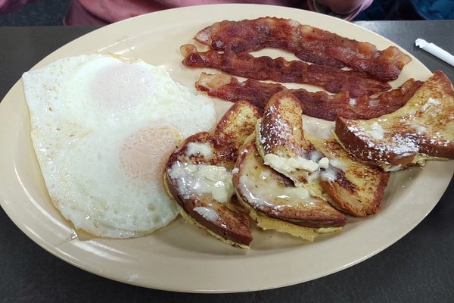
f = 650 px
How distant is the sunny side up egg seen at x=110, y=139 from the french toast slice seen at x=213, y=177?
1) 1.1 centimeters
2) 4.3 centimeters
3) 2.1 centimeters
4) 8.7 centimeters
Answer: 4)
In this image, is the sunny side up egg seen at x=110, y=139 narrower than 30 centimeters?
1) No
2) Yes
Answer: 2)
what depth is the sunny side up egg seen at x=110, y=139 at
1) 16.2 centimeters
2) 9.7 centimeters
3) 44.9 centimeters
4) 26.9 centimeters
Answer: 3)
